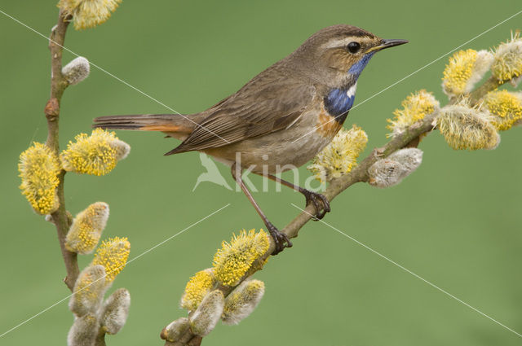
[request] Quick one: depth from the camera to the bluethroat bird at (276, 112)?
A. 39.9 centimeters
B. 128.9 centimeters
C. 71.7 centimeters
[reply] A.
